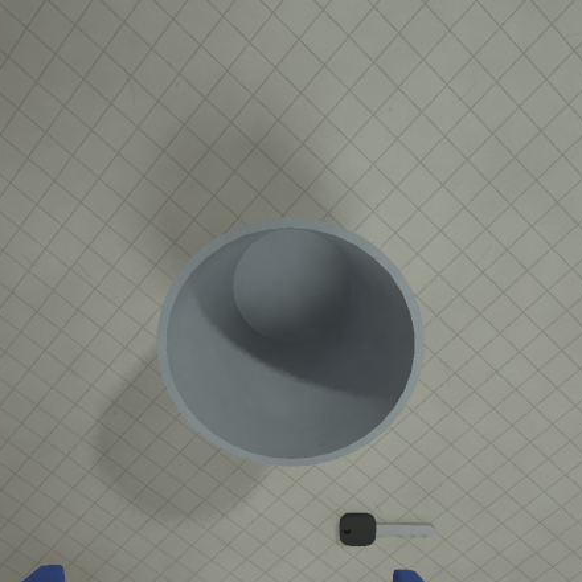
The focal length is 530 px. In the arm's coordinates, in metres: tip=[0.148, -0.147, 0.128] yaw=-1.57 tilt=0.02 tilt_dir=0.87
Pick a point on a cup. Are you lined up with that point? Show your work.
Cup: at (290, 341)
Spot straight below the gripper: (269, 315)
Gap right in the picture ≈ 0.010 m
Gap up in the picture ≈ -0.012 m
Picture right, in the arm's axes = (cos(yaw), sin(yaw)) = (cos(-1.57), sin(-1.57)) = (0.001, -1.000)
Picture up, in the arm's axes = (-sin(yaw), cos(yaw)) = (1.000, 0.001)
Move = gap right × picture right + gap up × picture up = 0.010 × (0.001, -1.000) + (-0.012) × (1.000, 0.001) = (-0.012, -0.010) m
New position = tip + move = (0.148, -0.147) + (-0.012, -0.010) = (0.136, -0.157) m
Length of the move = √((-0.012)² + (-0.010)²) = 0.016 m
Lined up (within 0.02 m)? 0.016 < 0.02, so yes
